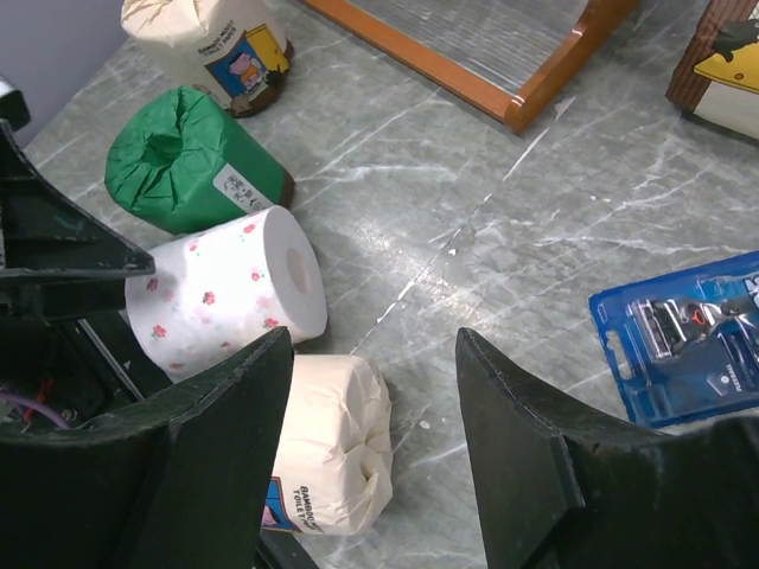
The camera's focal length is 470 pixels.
Which way the white roll near x=238, y=279 moves to reach the blue packet, left or right in the image: right.
direction to move the blue packet to reach the green roll near x=185, y=168, left or right: left
To line the cream-wrapped roll near x=330, y=486 up with the gripper, the robot's other arm would have to move it in this image to the right.
Vertical direction of the blue packet from the green roll near x=185, y=168 in the frame: down
